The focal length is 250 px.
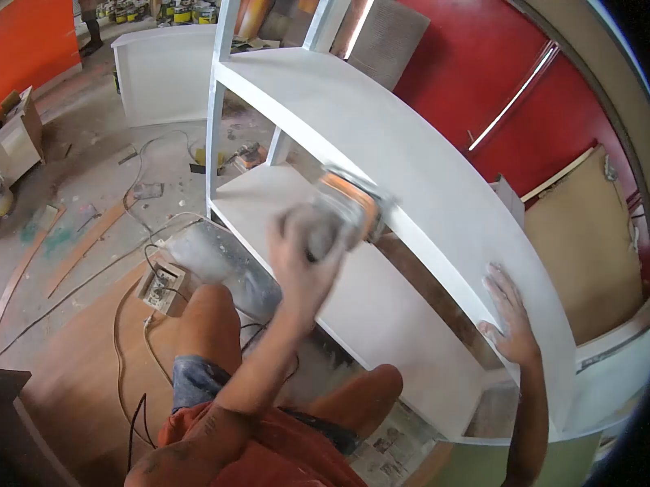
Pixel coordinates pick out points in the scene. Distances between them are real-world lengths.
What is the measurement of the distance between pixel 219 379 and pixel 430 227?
498 mm

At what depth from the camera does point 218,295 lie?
22.93 inches

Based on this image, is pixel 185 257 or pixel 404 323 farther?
pixel 404 323

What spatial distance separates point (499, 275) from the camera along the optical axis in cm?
33.7

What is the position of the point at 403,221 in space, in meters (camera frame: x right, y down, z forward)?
(0.110, -0.030, 0.335)

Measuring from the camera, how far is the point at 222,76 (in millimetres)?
364

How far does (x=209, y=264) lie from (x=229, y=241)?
0.111 metres

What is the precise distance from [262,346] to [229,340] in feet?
0.852

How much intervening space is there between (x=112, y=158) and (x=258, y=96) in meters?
1.108

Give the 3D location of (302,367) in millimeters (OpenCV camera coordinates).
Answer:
(-66, 421, 768)

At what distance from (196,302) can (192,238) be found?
35.4 centimetres

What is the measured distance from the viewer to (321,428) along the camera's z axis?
0.462 m

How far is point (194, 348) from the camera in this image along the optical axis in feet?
1.540

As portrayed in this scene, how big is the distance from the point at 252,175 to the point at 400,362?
0.899m

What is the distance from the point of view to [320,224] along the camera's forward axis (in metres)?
0.278

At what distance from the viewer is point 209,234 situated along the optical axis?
84.2 cm

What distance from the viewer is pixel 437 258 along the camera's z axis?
0.336 m

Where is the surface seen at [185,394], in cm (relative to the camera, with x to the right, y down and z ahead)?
(-27.7, 32.1, 38.6)

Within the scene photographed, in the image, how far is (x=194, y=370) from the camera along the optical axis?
416 millimetres
